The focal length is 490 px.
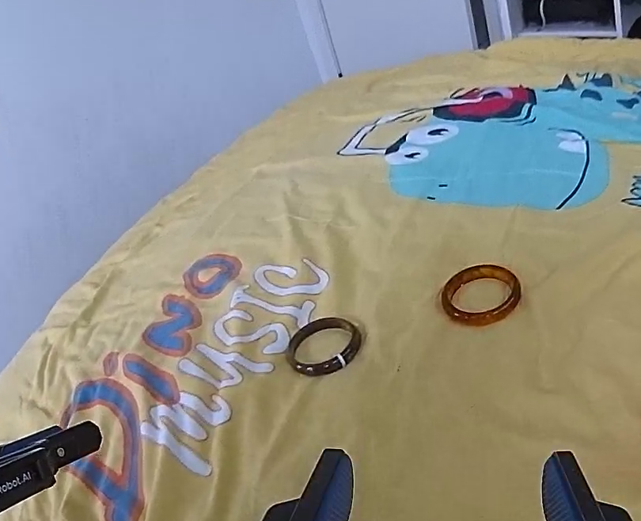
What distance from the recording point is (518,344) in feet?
1.259

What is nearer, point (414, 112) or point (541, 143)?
point (541, 143)

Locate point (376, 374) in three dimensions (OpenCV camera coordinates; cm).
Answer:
(4.8, 10.0, 42.0)

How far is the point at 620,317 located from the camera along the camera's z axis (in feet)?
1.176

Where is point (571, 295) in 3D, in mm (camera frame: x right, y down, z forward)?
(226, 28, 401)

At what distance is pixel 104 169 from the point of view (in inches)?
64.37

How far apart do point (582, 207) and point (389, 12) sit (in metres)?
1.943

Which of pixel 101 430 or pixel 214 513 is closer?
pixel 214 513

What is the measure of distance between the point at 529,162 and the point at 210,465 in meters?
0.544

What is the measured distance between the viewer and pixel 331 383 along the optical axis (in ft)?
1.415

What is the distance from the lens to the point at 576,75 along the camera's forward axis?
0.841 metres

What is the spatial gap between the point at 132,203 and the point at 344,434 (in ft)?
5.219

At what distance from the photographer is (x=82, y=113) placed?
153.7 cm

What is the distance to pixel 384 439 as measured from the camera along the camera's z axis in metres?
0.359

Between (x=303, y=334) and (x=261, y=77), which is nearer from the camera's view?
(x=303, y=334)

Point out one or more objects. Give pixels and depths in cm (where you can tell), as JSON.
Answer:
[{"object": "dark brown bangle", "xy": [324, 347]}, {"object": "yellow dinosaur bedspread", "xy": [476, 510], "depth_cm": 28.2}, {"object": "amber bangle", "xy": [483, 293]}]

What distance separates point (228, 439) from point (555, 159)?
1.774 feet

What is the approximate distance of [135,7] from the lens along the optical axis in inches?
64.67
